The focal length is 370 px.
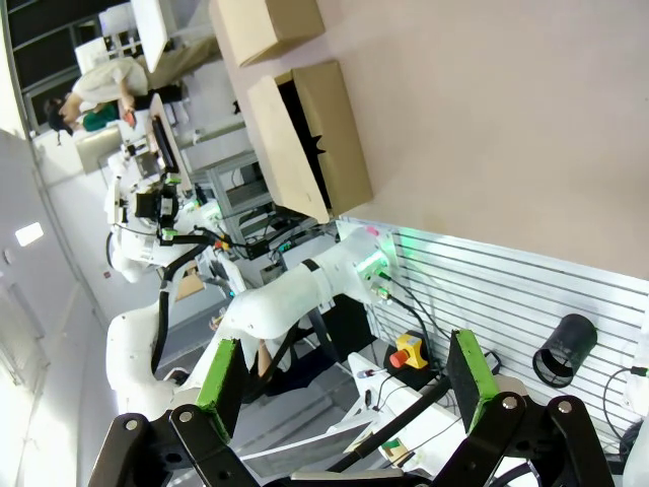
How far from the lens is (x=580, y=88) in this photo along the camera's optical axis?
261 millimetres

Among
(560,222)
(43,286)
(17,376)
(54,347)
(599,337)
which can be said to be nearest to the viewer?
(560,222)

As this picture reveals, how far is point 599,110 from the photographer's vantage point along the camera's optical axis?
25.4 cm

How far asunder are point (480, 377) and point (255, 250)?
2319 millimetres

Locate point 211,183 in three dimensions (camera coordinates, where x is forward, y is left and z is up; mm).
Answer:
(2102, 670, 401)

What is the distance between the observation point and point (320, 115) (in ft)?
1.743

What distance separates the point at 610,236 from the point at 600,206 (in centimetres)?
3.3

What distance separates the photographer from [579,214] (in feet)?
1.051

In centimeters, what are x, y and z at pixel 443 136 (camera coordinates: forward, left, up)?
(43.7, -15.0, 14.4)

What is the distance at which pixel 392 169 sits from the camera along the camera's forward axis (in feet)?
1.801

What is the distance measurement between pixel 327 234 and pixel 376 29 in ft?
7.419

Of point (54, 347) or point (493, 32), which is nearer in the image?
point (493, 32)

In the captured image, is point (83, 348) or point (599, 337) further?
point (83, 348)

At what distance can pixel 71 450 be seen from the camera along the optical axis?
1.918 metres

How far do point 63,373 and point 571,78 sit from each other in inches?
143.67

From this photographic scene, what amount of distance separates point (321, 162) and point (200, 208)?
6.501 ft

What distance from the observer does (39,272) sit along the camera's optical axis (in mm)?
3217

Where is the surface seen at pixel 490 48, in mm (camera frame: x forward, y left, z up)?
(320, -173, 212)

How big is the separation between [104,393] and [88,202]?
11.453ft

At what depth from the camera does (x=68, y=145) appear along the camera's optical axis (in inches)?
197.31

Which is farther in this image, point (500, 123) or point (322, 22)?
point (322, 22)

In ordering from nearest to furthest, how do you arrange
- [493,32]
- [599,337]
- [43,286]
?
[493,32] → [599,337] → [43,286]

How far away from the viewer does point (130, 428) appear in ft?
0.304
